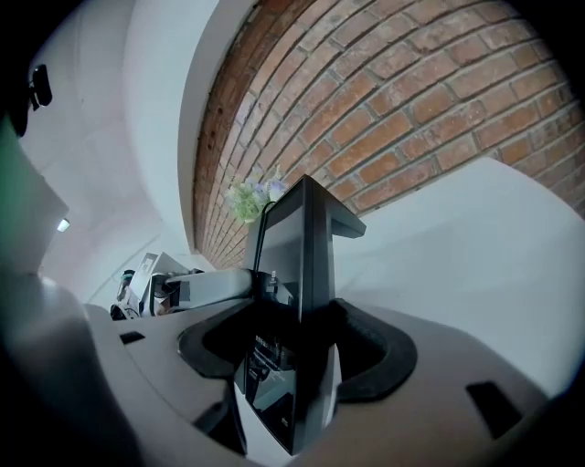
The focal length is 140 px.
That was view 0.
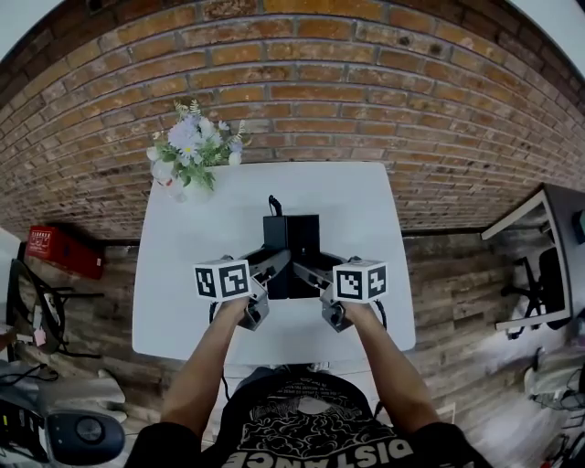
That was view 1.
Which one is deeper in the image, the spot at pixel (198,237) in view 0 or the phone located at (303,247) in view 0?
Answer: The spot at pixel (198,237) in view 0
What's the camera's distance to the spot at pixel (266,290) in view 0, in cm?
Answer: 11.1 centimetres
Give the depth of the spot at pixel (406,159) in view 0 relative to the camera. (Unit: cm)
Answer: 24.7 centimetres
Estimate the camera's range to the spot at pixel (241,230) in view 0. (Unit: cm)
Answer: 86.1 centimetres
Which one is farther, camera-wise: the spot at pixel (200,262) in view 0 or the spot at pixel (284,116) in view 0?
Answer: The spot at pixel (200,262) in view 0
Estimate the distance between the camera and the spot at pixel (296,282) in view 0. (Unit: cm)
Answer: 9.4 centimetres
